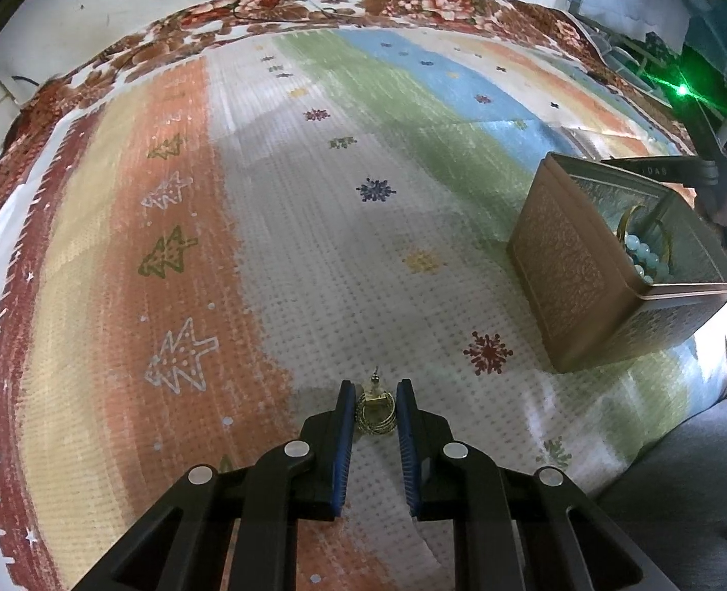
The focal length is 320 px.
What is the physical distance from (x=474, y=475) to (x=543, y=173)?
0.469ft

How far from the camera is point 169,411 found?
0.371 ft

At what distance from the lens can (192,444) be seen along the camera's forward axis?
0.11 metres

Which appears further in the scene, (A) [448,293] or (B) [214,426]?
(A) [448,293]

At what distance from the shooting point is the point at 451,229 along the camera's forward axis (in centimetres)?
17.8

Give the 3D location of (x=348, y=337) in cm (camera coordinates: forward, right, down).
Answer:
(13.8, -0.7, 1.9)

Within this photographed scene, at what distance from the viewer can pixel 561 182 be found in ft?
0.39

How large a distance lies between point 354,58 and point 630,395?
0.46 meters

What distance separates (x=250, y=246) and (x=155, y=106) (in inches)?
12.19

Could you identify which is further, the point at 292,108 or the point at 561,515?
the point at 292,108

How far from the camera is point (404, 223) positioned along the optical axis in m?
0.18

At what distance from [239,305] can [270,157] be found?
0.12 meters

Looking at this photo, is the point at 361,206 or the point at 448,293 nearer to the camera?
the point at 448,293

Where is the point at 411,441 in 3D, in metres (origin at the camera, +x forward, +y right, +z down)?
(0.078, 0.013, 0.040)

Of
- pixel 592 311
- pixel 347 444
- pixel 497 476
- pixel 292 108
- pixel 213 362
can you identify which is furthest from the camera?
pixel 292 108

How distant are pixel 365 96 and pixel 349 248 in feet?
0.65

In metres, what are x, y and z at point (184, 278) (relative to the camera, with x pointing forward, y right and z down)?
(0.151, -0.098, -0.011)

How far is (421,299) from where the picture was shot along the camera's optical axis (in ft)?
0.49

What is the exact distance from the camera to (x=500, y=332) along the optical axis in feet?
0.47

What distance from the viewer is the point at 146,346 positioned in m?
0.13

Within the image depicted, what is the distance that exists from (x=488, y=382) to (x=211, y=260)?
0.504 feet

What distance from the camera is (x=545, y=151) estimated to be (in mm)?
243

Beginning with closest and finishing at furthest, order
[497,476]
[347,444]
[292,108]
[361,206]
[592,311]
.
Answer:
1. [497,476]
2. [347,444]
3. [592,311]
4. [361,206]
5. [292,108]
